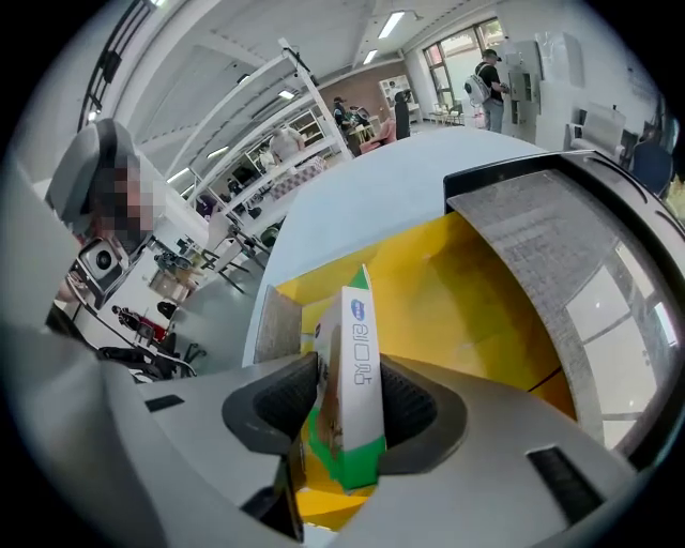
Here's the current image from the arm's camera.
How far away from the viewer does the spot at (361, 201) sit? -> 29.5 cm from the camera.
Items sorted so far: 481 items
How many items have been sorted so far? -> 481 items
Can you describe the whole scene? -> A gripper holds a slim white and green box above an open container with a yellow interior, which sits on a pale table. Behind it is a bright room with white shelving, chairs and ceiling lights. A person with a backpack stands near the windows, and another person at the left has a blurred face.
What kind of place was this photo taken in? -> An indoor workshop or lab
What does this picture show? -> A gripper is holding a white and green box over a yellow-lined container on a table in a bright indoor room.
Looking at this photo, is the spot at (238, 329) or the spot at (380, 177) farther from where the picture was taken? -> Farther: the spot at (238, 329)
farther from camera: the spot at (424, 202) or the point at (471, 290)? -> I'd go with the spot at (424, 202).
